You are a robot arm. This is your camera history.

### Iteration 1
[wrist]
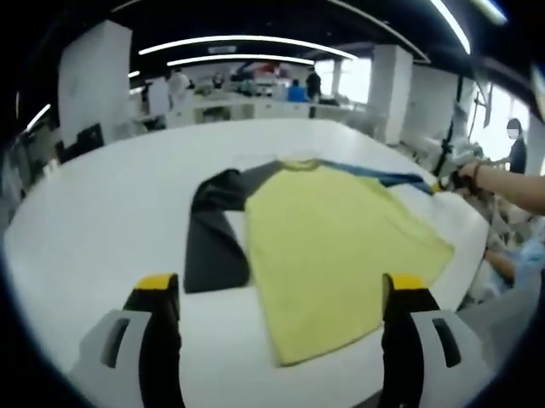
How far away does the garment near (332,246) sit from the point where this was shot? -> Approximately 254 mm.
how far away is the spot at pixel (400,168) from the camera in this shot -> About 554 mm.
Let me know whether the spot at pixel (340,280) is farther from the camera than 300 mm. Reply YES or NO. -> NO

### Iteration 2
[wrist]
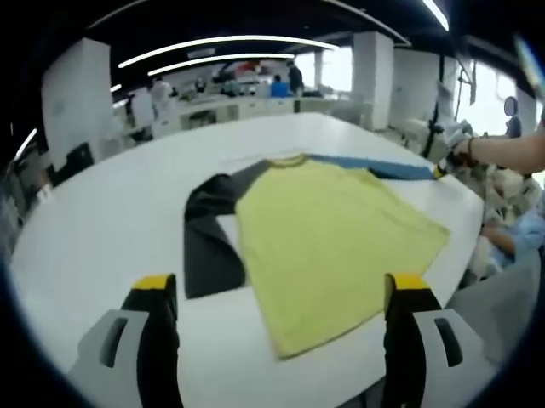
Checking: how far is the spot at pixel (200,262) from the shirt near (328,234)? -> Looks like 200 mm.
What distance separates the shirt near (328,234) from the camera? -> The camera is 275 mm from the shirt near (328,234).
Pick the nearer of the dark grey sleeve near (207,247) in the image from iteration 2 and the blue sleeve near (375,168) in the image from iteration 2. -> The nearer one is the dark grey sleeve.
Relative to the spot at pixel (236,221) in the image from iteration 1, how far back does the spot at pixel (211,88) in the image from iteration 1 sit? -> About 4410 mm further away.
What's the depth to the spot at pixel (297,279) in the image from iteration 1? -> Roughly 209 mm.
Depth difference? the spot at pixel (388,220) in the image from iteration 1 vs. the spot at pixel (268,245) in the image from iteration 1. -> Estimated 57 mm.
